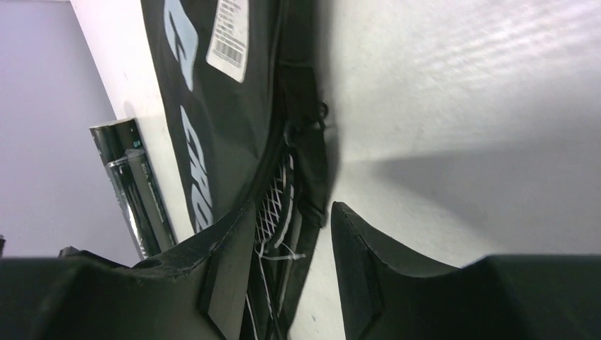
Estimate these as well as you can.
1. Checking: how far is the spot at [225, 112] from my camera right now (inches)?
Roughly 8.1 inches.
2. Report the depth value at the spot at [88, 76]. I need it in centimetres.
Roughly 62.3 centimetres.
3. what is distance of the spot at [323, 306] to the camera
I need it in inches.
Roughly 9.8 inches.
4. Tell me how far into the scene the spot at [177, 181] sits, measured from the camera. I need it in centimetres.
Roughly 44.7 centimetres.
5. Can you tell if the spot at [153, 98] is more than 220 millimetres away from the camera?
Yes.
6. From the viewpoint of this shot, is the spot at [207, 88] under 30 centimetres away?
Yes.
